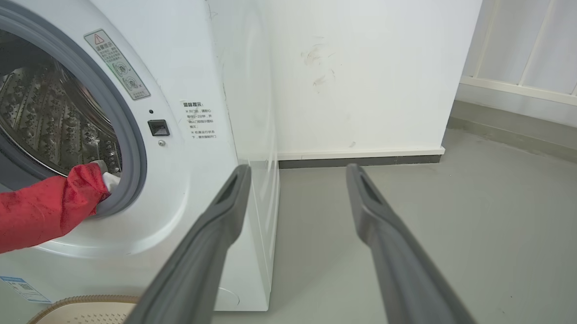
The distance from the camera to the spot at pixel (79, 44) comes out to ten inches.
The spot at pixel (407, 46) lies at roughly thirty-one inches from the camera.
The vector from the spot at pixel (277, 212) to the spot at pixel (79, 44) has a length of twenty-six inches.
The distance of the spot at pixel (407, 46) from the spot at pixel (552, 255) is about twenty-nine inches.
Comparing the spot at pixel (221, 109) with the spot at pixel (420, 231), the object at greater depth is the spot at pixel (420, 231).
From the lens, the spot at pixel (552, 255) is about twenty-four inches away.
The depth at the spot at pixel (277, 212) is thirty-two inches.
